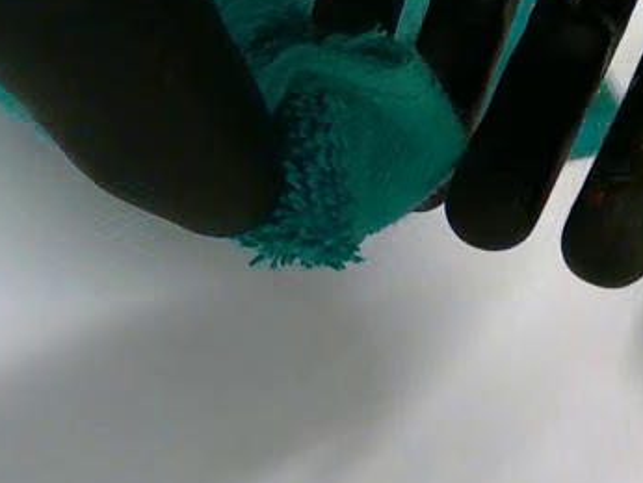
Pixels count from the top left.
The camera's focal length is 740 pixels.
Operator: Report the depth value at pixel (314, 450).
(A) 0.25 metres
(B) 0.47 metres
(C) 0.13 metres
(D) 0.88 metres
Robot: (A) 0.25 metres
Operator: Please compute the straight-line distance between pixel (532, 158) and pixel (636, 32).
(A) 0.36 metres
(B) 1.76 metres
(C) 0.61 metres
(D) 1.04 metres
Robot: (A) 0.36 metres
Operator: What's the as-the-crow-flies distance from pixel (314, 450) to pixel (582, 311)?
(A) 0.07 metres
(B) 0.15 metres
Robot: (B) 0.15 metres
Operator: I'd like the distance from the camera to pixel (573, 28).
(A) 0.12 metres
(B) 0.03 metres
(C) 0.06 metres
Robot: (A) 0.12 metres
